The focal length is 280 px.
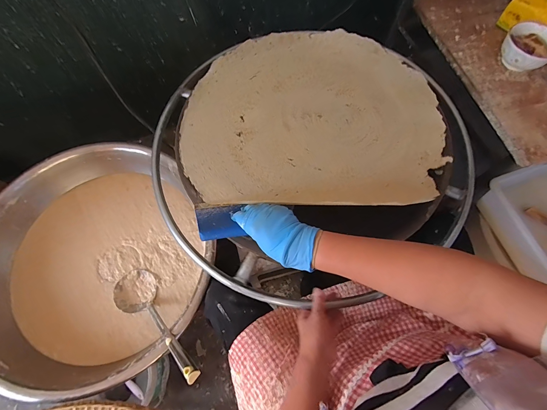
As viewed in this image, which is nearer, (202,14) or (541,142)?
(541,142)

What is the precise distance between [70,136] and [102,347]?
2.828 feet

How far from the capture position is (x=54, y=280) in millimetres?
728

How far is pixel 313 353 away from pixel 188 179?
39.2 centimetres

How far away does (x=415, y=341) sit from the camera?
0.41 m

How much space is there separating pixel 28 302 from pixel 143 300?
283 millimetres

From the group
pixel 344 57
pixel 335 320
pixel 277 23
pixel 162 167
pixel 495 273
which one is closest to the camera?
pixel 495 273

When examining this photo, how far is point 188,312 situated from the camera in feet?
2.04

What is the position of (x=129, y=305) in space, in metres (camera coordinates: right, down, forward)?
(-0.375, 0.263, 0.722)

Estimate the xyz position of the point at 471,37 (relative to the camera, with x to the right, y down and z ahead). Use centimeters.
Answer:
(54.3, -46.0, 75.7)

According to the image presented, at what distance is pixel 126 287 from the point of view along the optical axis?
73.9 cm

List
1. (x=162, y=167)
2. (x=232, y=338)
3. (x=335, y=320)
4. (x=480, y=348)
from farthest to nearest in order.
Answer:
(x=162, y=167)
(x=335, y=320)
(x=232, y=338)
(x=480, y=348)

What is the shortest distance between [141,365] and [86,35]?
3.036 ft

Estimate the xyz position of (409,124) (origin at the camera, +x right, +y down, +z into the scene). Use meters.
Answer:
(0.294, -0.175, 0.599)

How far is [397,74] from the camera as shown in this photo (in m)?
0.66

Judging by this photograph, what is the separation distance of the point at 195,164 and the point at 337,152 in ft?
0.98

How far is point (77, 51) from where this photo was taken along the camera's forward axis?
0.86 meters

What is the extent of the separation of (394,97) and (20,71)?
110.4cm

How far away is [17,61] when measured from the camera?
83.6 centimetres

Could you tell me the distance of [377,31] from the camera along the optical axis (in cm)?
122.6

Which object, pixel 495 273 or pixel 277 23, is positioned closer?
pixel 495 273

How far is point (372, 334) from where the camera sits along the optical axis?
512mm

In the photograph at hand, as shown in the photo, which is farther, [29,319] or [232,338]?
[29,319]
